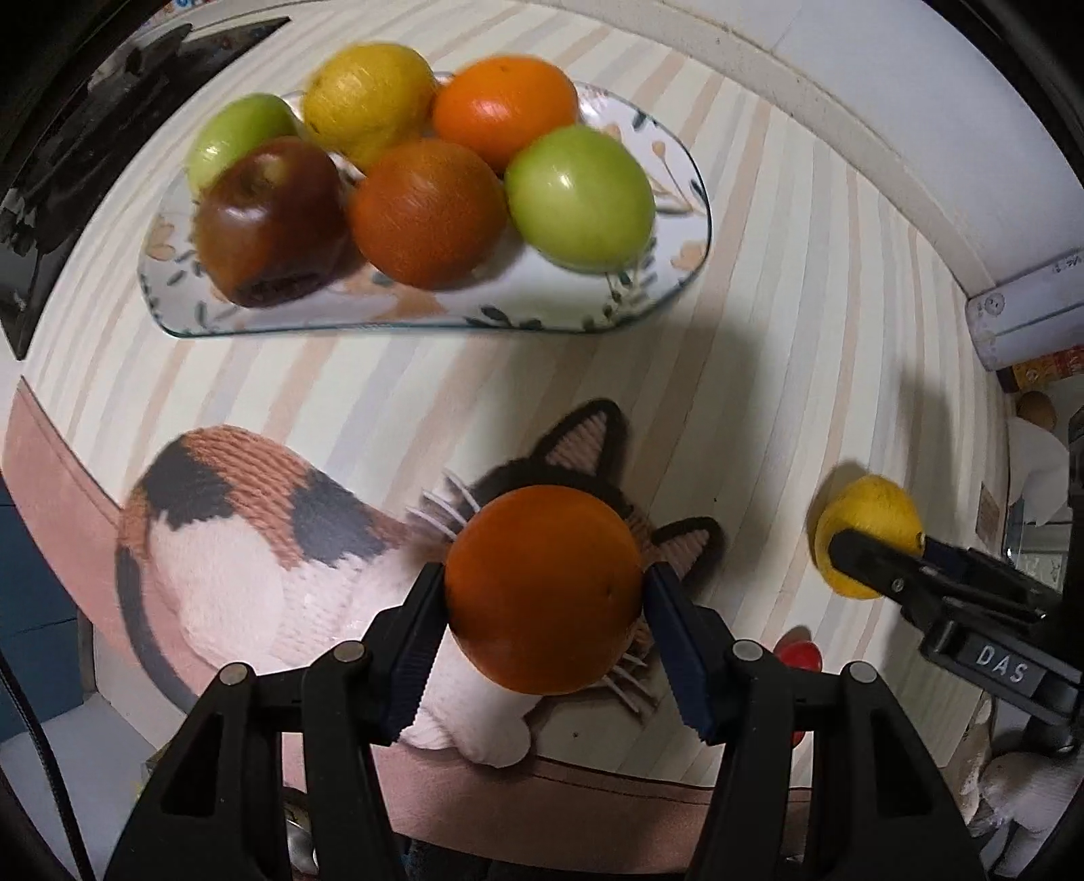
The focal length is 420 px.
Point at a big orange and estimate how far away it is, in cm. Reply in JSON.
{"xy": [543, 570], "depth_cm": 10.0}
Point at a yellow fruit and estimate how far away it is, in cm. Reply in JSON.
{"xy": [871, 506], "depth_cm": 13.2}
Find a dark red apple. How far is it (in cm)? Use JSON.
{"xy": [269, 228], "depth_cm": 10.0}
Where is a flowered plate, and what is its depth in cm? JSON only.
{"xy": [517, 292], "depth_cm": 15.5}
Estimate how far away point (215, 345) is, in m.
0.142
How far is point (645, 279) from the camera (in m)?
0.147
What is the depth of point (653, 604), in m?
0.103
